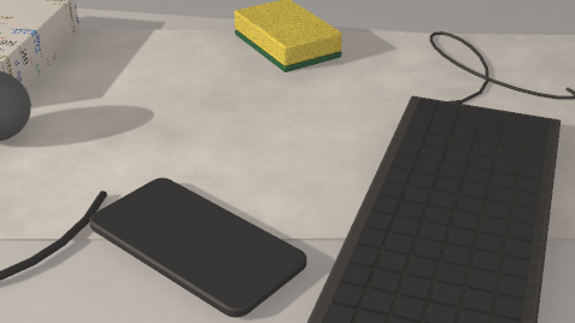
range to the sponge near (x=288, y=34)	757 millimeters.
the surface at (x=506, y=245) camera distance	508 millimeters.
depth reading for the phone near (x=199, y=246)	522 millimeters.
